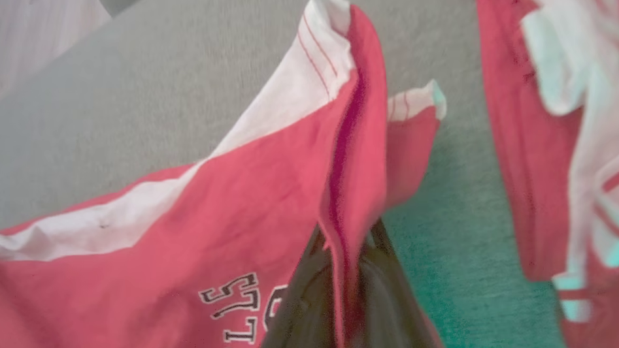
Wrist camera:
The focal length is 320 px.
1. ok so the spot at pixel (x=187, y=36) and the spot at pixel (x=391, y=74), which one is further away from the camera in this shot
(A) the spot at pixel (x=391, y=74)
(B) the spot at pixel (x=187, y=36)
B
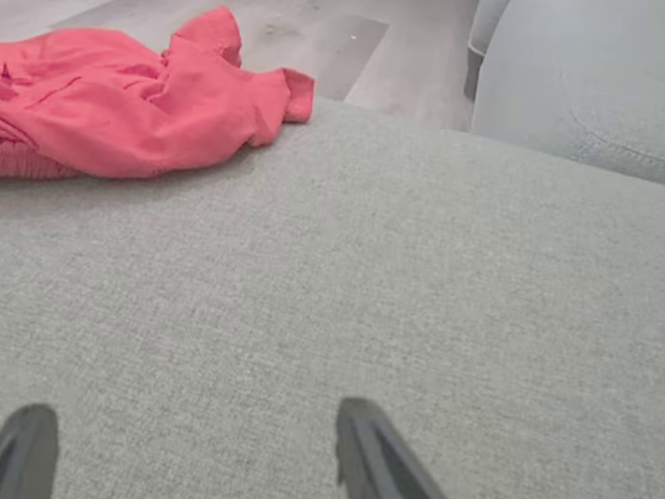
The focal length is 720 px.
2. ok so the spot at pixel (x=584, y=343) and the spot at pixel (x=470, y=102), which one is further away from the camera in this shot
(A) the spot at pixel (x=470, y=102)
(B) the spot at pixel (x=584, y=343)
A
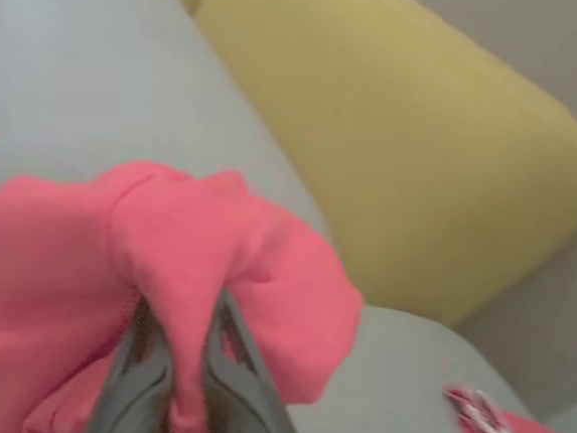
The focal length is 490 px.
3. ok so the spot at pixel (x=483, y=407) and the spot at pixel (x=541, y=248), which one is further away from the camera in this shot
(A) the spot at pixel (x=541, y=248)
(B) the spot at pixel (x=483, y=407)
A
